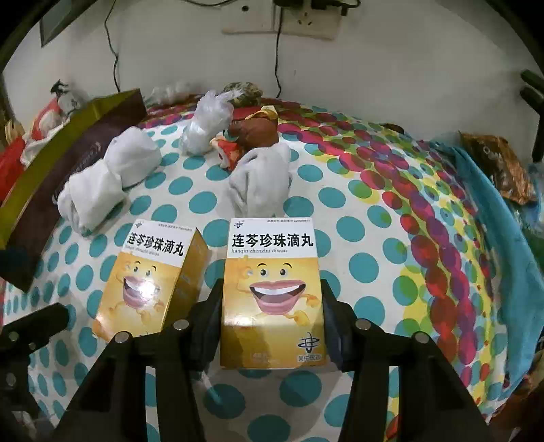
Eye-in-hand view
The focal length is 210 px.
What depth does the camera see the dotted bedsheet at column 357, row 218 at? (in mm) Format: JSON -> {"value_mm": 167}
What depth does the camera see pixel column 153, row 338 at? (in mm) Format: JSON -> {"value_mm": 69}
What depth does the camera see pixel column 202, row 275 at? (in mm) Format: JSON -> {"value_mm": 134}
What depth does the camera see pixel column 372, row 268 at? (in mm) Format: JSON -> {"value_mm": 143}
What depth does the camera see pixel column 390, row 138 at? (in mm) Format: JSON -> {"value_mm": 249}
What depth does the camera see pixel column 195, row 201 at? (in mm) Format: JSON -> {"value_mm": 173}
